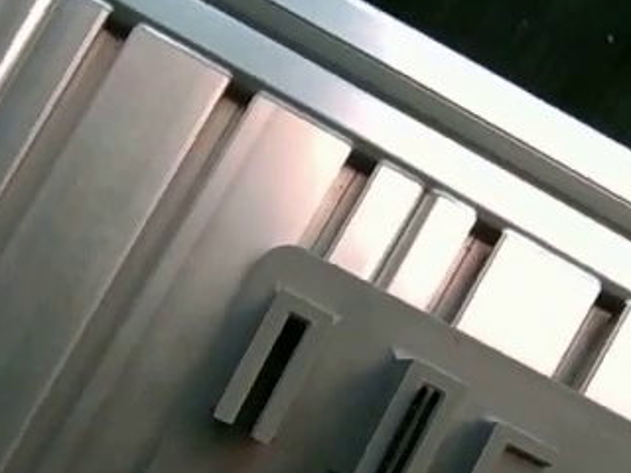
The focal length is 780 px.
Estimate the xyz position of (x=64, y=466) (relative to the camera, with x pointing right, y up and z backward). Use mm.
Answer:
(-67, -61, -199)

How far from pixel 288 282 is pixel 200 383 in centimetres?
3.6

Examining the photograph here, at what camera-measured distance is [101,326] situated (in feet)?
0.677

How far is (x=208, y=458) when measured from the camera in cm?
19.4

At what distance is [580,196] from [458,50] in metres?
0.917

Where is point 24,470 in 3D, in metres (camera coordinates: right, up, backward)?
(-0.078, -0.062, -0.198)

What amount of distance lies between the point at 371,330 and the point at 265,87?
0.073m

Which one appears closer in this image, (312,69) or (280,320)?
(280,320)

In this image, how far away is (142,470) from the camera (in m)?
0.199

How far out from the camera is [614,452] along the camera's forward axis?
21.3 cm

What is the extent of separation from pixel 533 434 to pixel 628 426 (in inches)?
1.05

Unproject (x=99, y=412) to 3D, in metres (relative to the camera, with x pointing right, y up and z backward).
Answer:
(-0.058, -0.047, -0.202)

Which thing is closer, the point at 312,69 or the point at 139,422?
the point at 139,422

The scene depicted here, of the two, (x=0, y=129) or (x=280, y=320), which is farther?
(x=0, y=129)

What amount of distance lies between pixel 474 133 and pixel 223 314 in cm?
8.6

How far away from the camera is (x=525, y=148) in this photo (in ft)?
0.750

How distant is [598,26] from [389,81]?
1009 mm

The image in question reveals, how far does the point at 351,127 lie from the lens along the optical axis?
8.78 inches

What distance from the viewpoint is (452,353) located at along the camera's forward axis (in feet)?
0.693

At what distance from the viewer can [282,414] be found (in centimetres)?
19.1

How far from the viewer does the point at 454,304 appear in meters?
0.220
